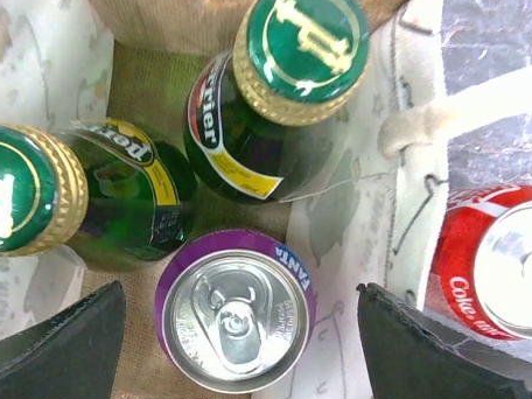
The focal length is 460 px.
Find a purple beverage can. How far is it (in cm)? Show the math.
Location: (235, 293)
Edges: (178, 253), (292, 367)
Apparent size = √((292 - 178)² + (367 - 253)²) = 161 px
Actual size ≈ 6.1 cm
Distance from the camera = focal length · actual size / apparent size = 460 · 6.1 / 161 = 17.4 cm
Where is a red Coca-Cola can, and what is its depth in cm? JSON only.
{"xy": [522, 268], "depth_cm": 17.1}
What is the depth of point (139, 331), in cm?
27.8
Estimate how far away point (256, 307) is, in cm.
16.8
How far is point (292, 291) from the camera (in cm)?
17.0
